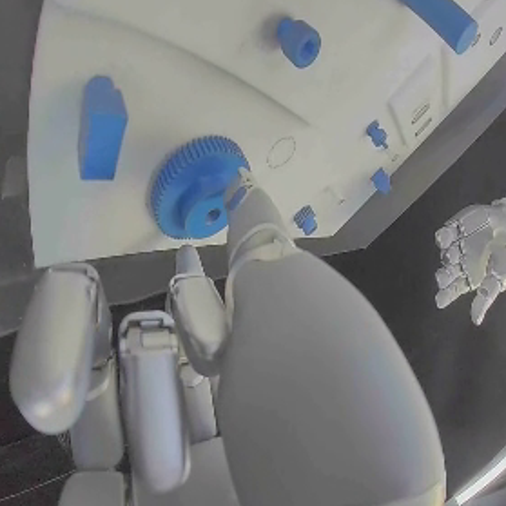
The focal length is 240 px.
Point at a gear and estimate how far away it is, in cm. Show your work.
Pixel: (194, 194)
Edge pixels: (174, 240), (214, 136)
Size in the image = sqrt((214 - 174)**2 + (240 - 136)**2) = 111 px
Physical size ~ 5.5 cm
Depth = focal length * physical size / size in the image = 240 * 5.5 / 111 = 11.9 cm
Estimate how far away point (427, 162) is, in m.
0.38
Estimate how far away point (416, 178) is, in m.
0.43
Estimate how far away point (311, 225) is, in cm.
24.9
